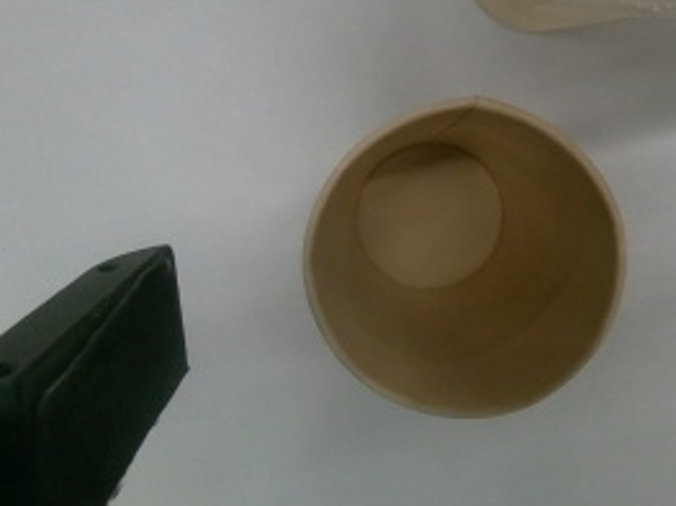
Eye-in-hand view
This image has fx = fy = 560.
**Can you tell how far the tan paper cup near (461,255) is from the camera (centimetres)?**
about 20.3 centimetres

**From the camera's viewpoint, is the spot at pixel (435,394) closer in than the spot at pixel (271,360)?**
yes

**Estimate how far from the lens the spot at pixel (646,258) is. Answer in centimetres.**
about 20.2 centimetres

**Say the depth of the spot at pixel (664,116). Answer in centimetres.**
about 19.0 centimetres

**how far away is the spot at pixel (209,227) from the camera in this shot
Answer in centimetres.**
about 20.6 centimetres

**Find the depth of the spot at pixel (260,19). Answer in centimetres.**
about 18.8 centimetres

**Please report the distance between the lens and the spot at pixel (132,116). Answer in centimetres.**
about 19.8 centimetres

